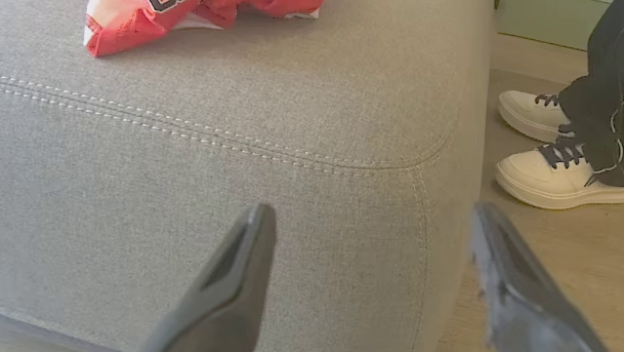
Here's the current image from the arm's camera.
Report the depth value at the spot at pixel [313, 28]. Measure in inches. Approximately 15.8 inches.
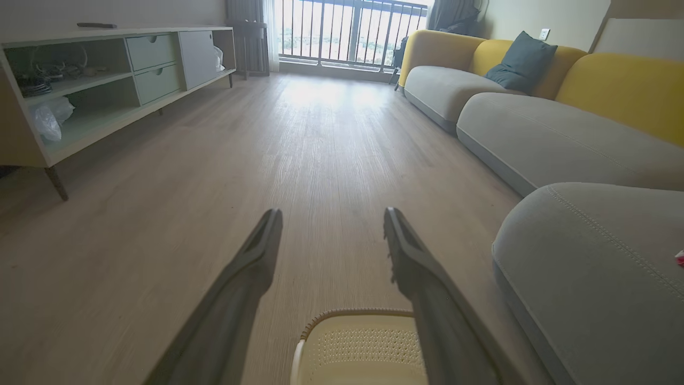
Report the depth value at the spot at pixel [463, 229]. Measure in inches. Approximately 36.3 inches.
